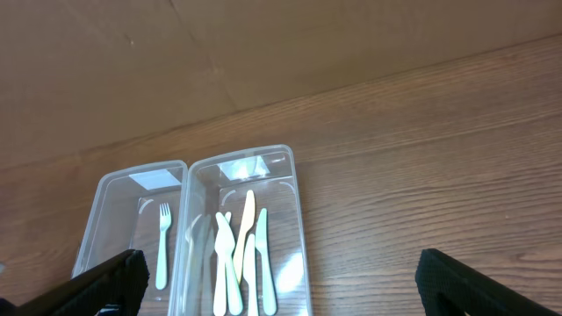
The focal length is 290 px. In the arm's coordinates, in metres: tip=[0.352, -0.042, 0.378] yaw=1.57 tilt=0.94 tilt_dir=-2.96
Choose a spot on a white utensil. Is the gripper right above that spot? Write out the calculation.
White utensil: at (268, 290)
Spot straight below the gripper: (341, 298)
Gap right in the picture ≈ -0.113 m
Gap up in the picture ≈ 0.012 m
Picture right, in the arm's axes = (cos(yaw), sin(yaw)) = (cos(1.57), sin(1.57)) = (0.001, 1.000)
Picture up, in the arm's axes = (-sin(yaw), cos(yaw)) = (-1.000, 0.001)
Move = gap right · picture right + gap up · picture up = -0.113 · (0.001, 1.000) + 0.012 · (-1.000, 0.001) = (-0.012, -0.113) m
New position = tip + move = (0.352, -0.042) + (-0.012, -0.113) = (0.340, -0.155) m
Length of the move = √((-0.012)² + (-0.113)²) = 0.114 m
Lined up (within 0.02 m)? 0.114 ≥ 0.02, so no
